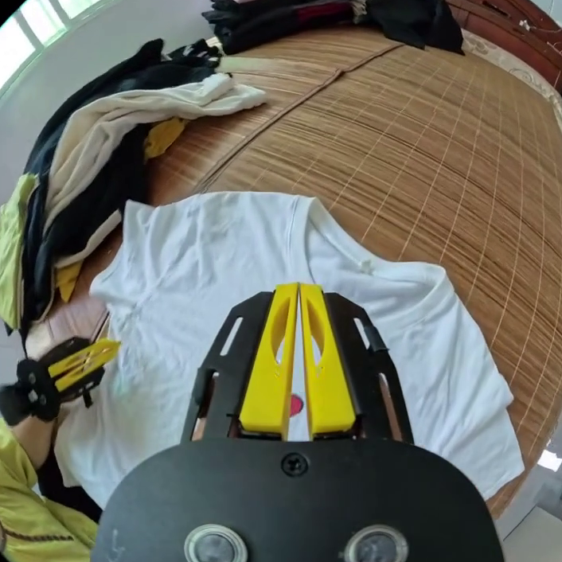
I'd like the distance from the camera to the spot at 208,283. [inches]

I'd say 11.7 inches.

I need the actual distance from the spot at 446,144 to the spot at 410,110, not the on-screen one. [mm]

roughly 117 millimetres

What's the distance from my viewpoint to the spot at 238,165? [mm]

Roughly 353 millimetres.

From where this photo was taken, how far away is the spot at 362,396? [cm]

Maybe 6.1 centimetres.

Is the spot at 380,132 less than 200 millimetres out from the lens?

no

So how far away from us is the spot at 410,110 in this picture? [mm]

Roughly 341 millimetres from the viewpoint.

